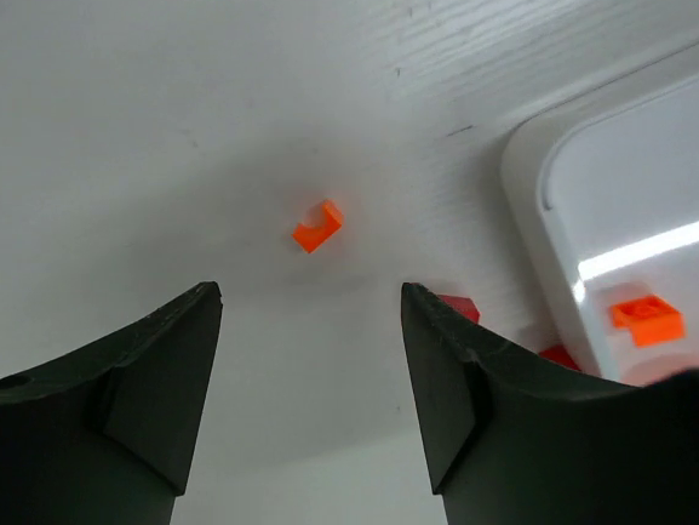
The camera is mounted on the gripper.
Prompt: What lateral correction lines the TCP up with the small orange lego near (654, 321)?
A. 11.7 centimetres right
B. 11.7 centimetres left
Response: A.

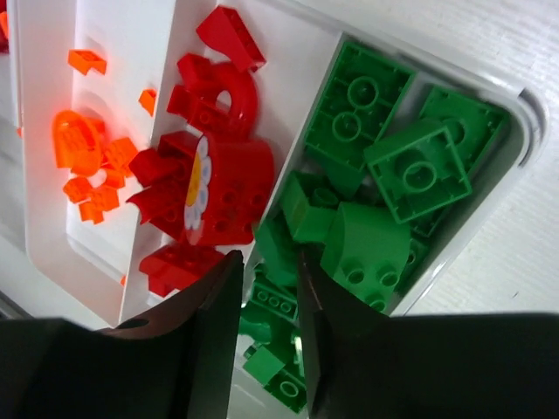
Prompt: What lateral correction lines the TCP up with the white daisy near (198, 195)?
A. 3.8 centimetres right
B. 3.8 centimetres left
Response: B.

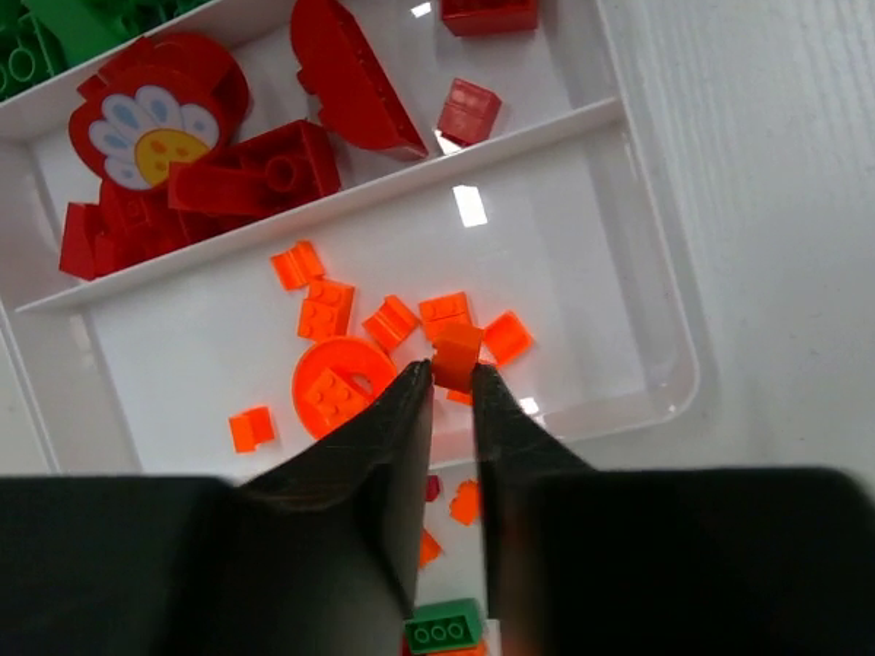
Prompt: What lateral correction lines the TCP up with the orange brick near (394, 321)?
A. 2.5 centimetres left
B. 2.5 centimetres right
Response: A.

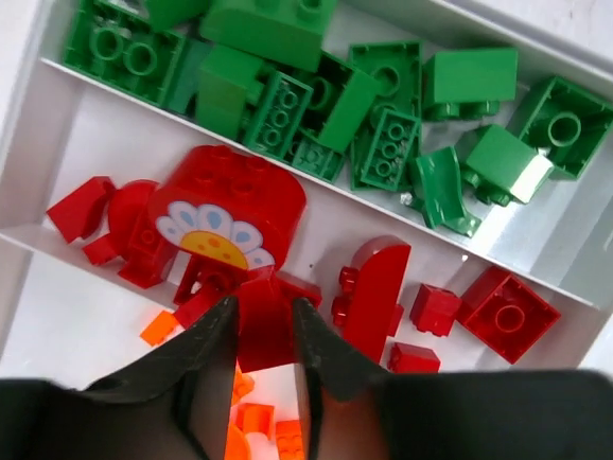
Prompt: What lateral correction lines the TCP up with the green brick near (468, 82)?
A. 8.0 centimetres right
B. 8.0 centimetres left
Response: A.

